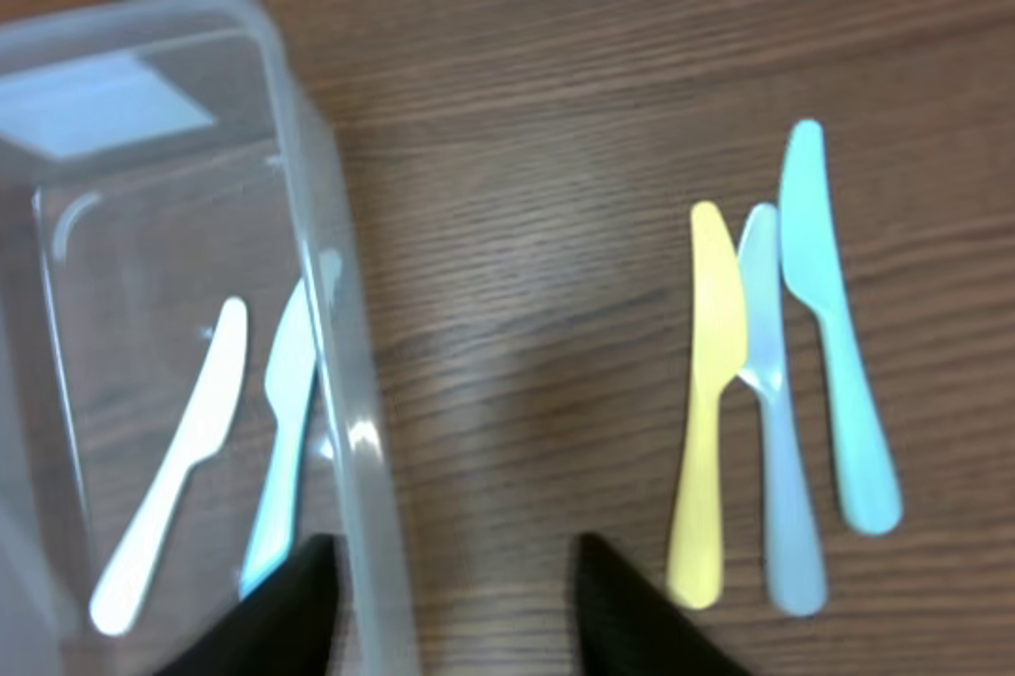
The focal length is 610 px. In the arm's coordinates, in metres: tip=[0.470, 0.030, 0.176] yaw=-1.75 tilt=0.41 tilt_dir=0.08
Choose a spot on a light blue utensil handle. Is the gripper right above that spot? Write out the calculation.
Light blue utensil handle: pixel (869, 487)
Spot straight below the gripper: (494, 398)
Error right in the picture ≈ 0.157 m
Error up in the picture ≈ -0.033 m
Picture right, in the arm's axes = (cos(yaw), sin(yaw)) = (cos(-1.75), sin(-1.75)) = (-0.178, -0.984)
Picture up, in the arm's axes = (-sin(yaw), cos(yaw)) = (0.984, -0.178)
Move = error right · picture right + error up · picture up = 0.157 · (-0.178, -0.984) + (-0.033) · (0.984, -0.178) = (-0.060, -0.149) m
Target = tip + move = (0.470, 0.030) + (-0.060, -0.149) = (0.410, -0.119) m
Distance to move = √((-0.060)² + (-0.149)²) = 0.161 m
Lined up (within 0.02 m)? 0.161 ≥ 0.02, so no
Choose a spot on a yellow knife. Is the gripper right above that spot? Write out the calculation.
Yellow knife: pixel (722, 329)
Spot straight below the gripper: (494, 398)
Error right in the picture ≈ 0.099 m
Error up in the picture ≈ 0.032 m
Picture right, in the arm's axes = (cos(yaw), sin(yaw)) = (cos(-1.75), sin(-1.75)) = (-0.178, -0.984)
Picture up, in the arm's axes = (-sin(yaw), cos(yaw)) = (0.984, -0.178)
Move = error right · picture right + error up · picture up = 0.099 · (-0.178, -0.984) + 0.032 · (0.984, -0.178) = (0.014, -0.103) m
Target = tip + move = (0.470, 0.030) + (0.014, -0.103) = (0.484, -0.073) m
Distance to move = √(0.014² + (-0.103)²) = 0.104 m
Lined up (within 0.02 m)? 0.104 ≥ 0.02, so no
